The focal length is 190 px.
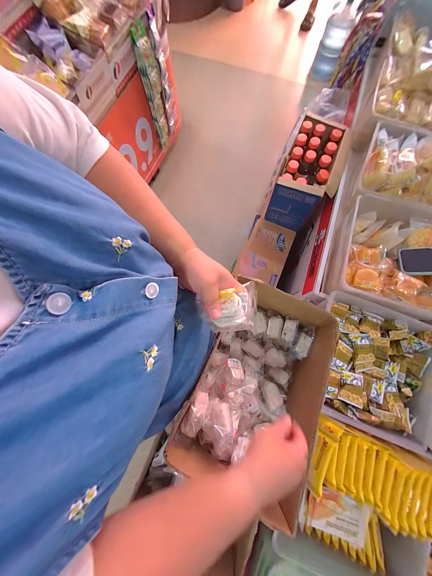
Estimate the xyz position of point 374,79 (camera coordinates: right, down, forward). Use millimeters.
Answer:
(632, -831, 766)

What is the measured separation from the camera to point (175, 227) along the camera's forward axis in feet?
0.972

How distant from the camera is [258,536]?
1.604 ft

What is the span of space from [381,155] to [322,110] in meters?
0.636

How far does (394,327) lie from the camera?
52.1 cm

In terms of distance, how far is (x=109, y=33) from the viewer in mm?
799

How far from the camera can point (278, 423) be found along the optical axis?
0.317 metres

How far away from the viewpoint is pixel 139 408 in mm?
173

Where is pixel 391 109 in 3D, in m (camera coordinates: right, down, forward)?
(0.568, -0.579, 0.622)

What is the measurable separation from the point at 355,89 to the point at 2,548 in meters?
1.611

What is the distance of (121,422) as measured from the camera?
0.160m

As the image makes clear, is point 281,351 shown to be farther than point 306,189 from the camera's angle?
No

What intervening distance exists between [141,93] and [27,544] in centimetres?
162.7

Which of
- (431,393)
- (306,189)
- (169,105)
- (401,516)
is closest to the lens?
(401,516)

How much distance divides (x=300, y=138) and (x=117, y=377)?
39.05 inches

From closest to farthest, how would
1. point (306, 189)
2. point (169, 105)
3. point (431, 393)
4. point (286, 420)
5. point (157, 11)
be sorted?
point (286, 420) → point (431, 393) → point (306, 189) → point (157, 11) → point (169, 105)

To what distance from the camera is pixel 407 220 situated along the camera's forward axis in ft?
1.838

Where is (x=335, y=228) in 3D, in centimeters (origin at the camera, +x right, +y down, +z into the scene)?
(40.5, -20.1, 65.2)

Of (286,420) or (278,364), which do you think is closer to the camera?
(286,420)

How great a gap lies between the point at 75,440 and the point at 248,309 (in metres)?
0.236

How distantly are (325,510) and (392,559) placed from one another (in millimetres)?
204

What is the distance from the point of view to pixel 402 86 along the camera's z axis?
62.9 centimetres

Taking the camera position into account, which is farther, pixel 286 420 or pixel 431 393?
pixel 431 393
